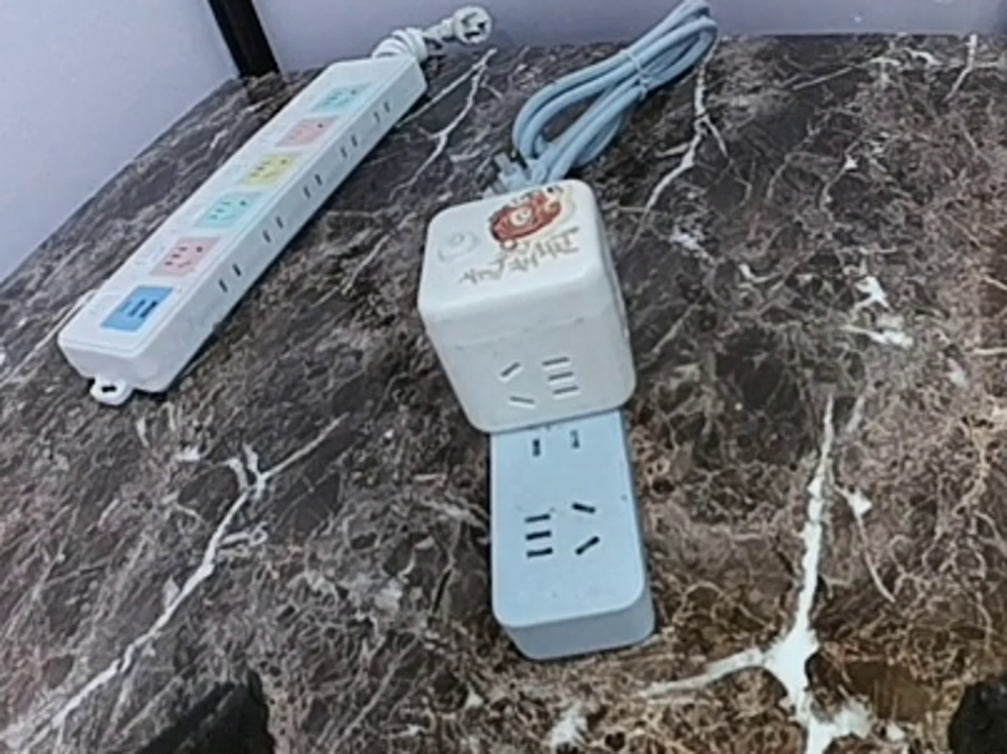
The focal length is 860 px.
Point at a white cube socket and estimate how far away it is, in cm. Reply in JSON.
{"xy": [520, 305], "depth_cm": 24.5}
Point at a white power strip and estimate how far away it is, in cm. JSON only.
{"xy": [151, 318], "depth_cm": 38.4}
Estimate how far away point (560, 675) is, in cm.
23.6
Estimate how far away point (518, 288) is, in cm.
24.4
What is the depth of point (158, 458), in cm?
34.7
